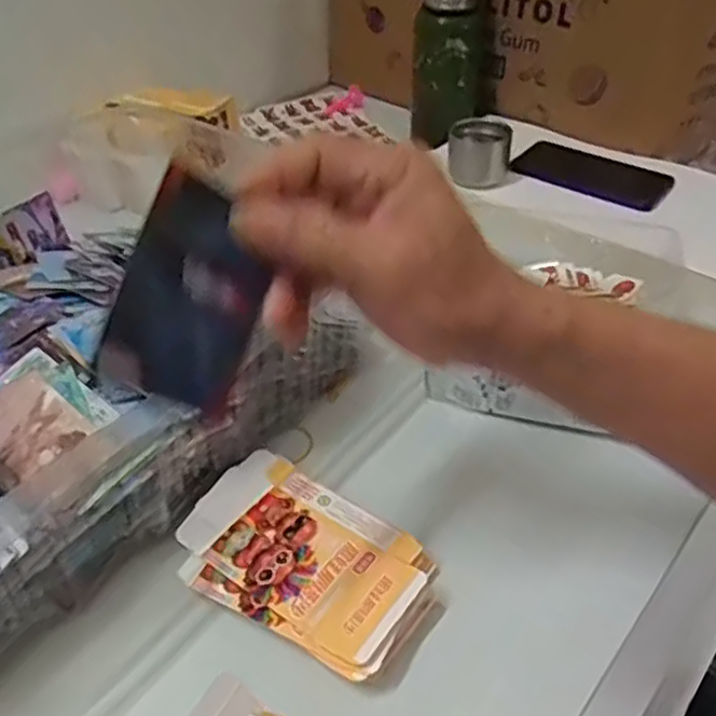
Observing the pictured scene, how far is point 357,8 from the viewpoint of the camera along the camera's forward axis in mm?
977

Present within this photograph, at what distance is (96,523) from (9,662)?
88 mm

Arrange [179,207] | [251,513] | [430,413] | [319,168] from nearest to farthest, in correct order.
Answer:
[179,207] < [319,168] < [251,513] < [430,413]

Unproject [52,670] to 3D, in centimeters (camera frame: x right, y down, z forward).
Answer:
(-16.7, 17.1, 38.4)

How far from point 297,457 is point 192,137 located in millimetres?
332

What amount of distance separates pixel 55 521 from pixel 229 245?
7.38 inches

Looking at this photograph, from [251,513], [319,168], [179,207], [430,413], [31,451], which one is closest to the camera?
[179,207]

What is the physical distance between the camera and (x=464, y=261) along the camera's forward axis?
284mm

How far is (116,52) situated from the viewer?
39.85 inches

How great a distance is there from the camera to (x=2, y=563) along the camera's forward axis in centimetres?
33.9

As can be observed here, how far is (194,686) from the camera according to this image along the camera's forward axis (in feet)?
1.246

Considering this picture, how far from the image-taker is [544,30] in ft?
2.696

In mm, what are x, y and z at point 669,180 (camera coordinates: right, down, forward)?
(340, -194, 768)

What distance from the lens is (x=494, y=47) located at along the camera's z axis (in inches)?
33.64

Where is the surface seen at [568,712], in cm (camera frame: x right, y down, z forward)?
(12.5, 21.0, 41.6)

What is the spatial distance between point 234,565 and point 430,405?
0.191 m

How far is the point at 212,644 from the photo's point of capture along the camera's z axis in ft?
1.290

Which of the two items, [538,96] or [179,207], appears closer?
[179,207]

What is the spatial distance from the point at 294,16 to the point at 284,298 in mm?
849

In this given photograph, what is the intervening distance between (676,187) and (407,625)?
610 mm

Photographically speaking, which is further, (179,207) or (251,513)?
(251,513)

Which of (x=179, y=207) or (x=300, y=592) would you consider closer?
(x=179, y=207)

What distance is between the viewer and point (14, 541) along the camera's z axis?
34.6 centimetres
